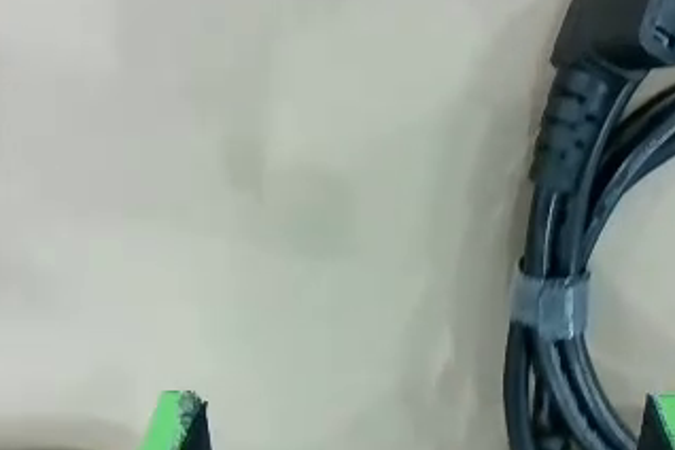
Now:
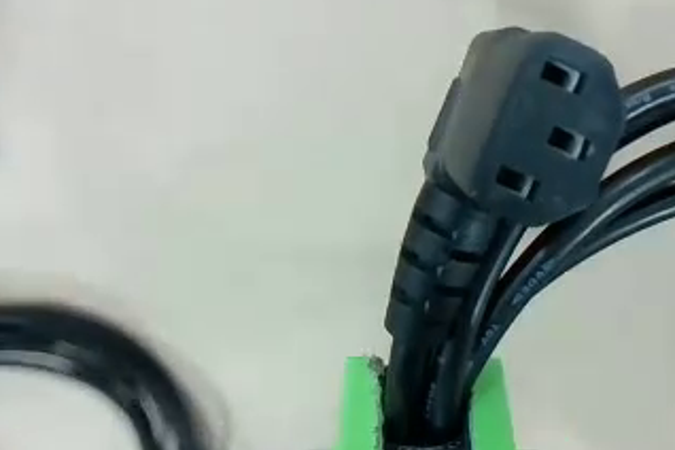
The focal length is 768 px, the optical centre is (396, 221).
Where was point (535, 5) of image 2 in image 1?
hidden
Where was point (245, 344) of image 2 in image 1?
out of view
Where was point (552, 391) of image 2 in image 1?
out of view
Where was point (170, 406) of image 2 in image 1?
out of view
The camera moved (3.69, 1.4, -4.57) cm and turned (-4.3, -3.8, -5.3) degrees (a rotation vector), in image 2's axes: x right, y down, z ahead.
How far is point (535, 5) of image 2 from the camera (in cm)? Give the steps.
Same point in image 1: hidden, so can't triangulate
Estimated depth ≈ 22.0 cm
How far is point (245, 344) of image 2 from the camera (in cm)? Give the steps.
Same point in image 1: out of view, so can't triangulate
Estimated depth ≈ 27.1 cm
